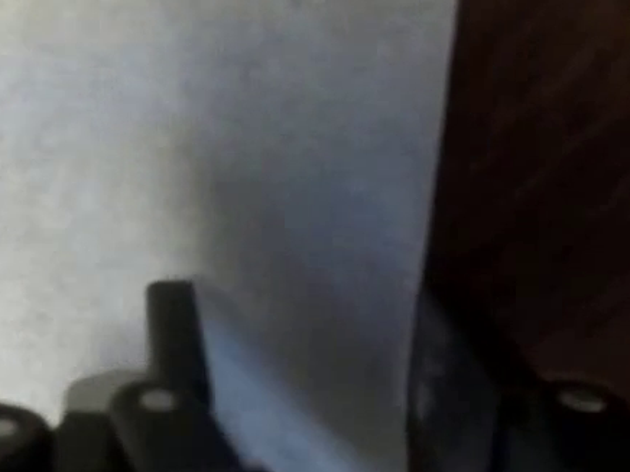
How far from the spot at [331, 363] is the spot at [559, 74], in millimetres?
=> Measured point to point, the spot at [559, 74] and the spot at [331, 363] are 56 mm apart.
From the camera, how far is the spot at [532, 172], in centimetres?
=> Relative to the camera, the spot at [532, 172] sits at a depth of 17.0 cm.
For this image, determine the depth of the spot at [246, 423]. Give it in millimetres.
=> The spot at [246, 423] sits 173 mm from the camera.
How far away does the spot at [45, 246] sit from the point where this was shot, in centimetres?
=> In this image, the depth of the spot at [45, 246] is roughly 16.9 cm.
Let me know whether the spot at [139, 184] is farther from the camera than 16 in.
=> Nope
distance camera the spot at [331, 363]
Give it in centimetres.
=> In camera coordinates, the spot at [331, 363] has a depth of 17.4 cm.
